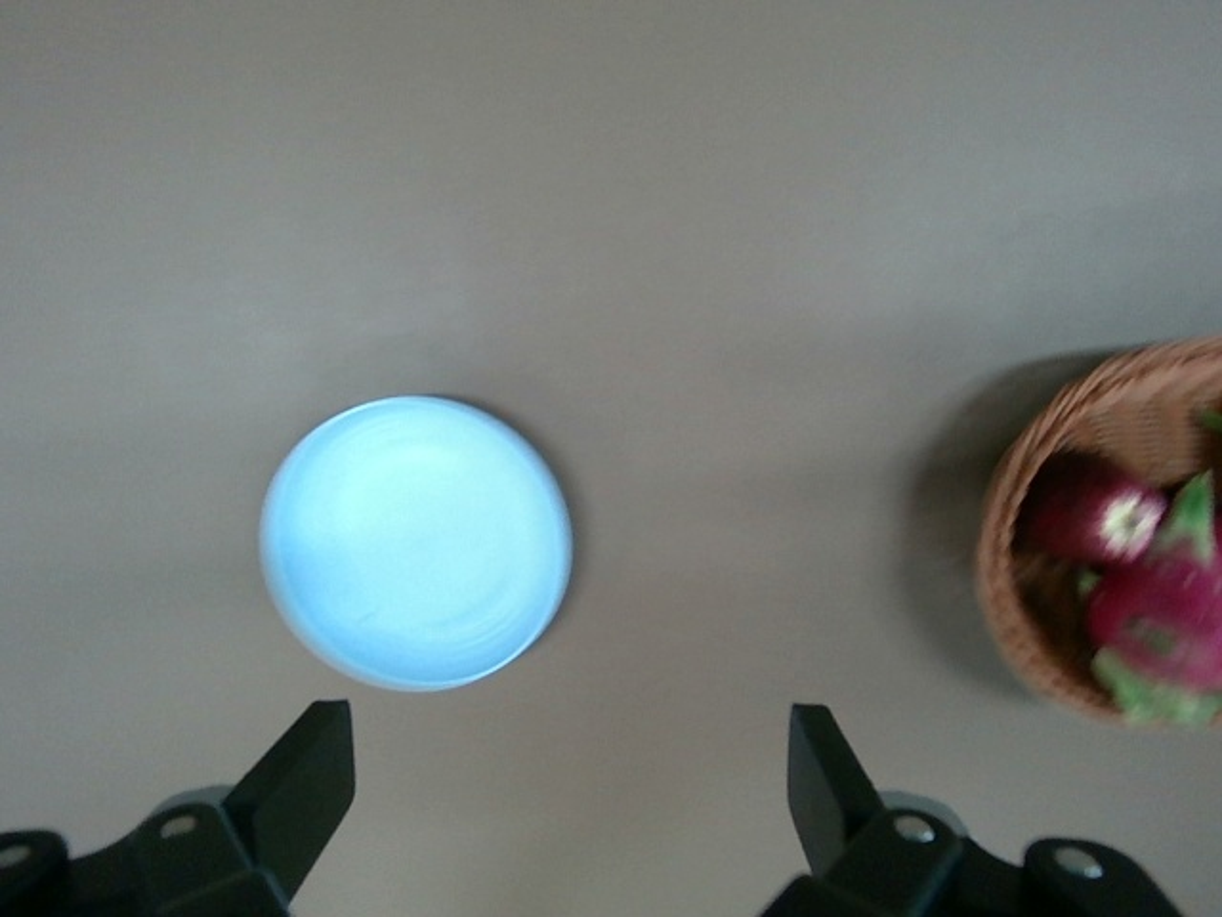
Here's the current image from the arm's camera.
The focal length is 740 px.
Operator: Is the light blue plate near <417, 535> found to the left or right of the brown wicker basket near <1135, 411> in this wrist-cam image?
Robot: Left.
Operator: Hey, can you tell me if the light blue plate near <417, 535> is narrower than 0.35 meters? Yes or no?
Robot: Yes.
